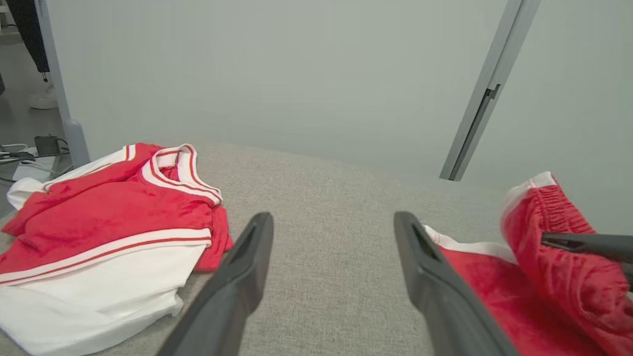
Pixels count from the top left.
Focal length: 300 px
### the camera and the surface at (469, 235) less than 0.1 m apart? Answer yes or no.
no

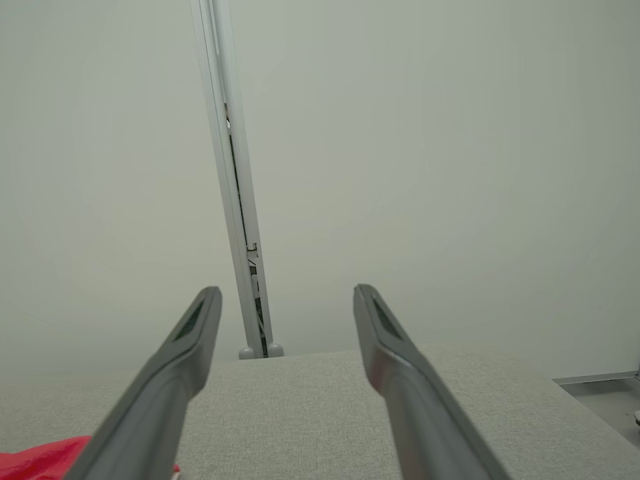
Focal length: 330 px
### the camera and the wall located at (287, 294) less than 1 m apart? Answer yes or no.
yes

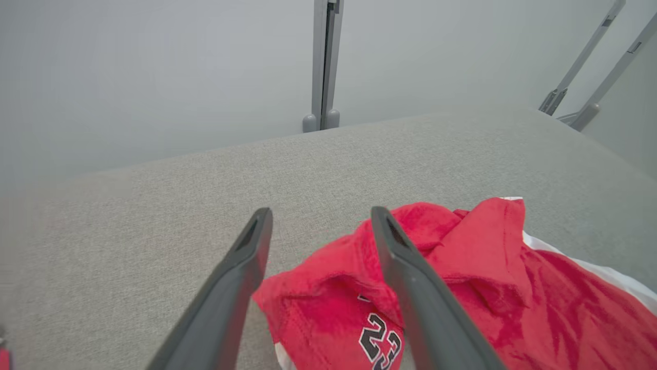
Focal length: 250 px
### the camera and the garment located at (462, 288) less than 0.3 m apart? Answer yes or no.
yes

